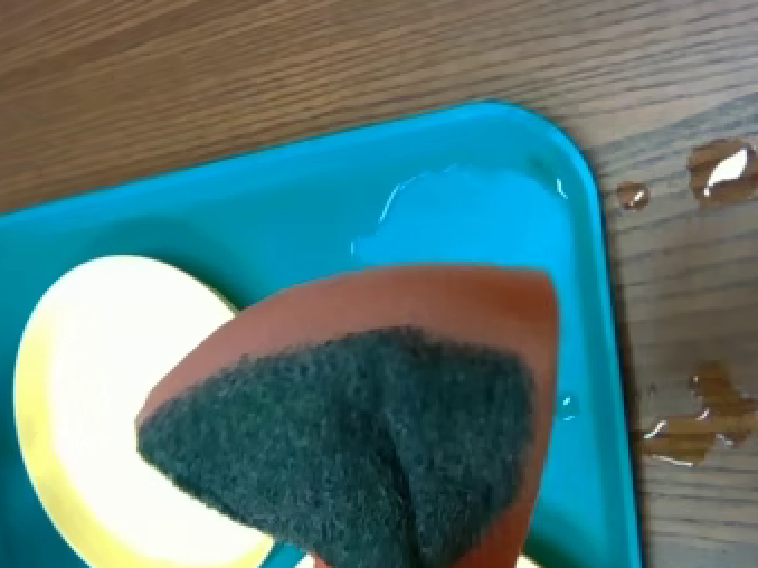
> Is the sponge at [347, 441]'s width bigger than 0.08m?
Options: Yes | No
No
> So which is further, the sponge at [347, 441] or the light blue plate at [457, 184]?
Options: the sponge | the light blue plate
the light blue plate
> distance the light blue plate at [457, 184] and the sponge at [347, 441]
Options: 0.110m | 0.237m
0.237m
